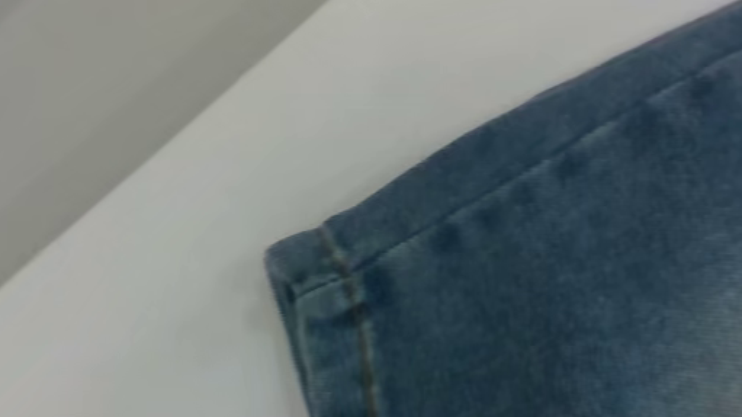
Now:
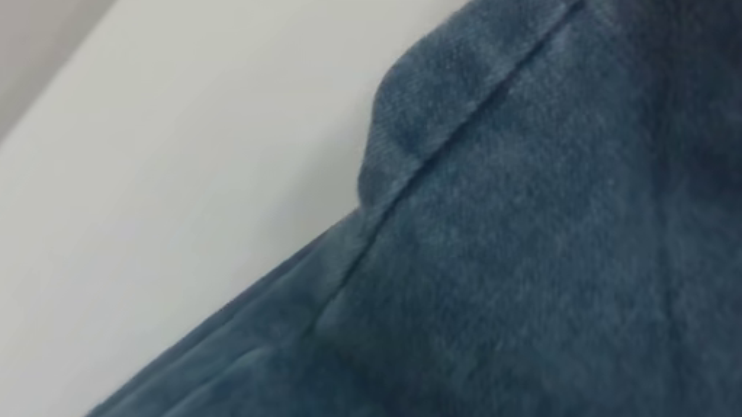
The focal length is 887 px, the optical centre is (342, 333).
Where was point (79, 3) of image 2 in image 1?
out of view
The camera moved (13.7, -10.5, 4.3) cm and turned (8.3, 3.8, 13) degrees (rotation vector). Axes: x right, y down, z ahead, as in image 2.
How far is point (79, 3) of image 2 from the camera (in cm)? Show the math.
Same point in image 1: out of view, so can't triangulate
Estimated depth: about 29.4 cm
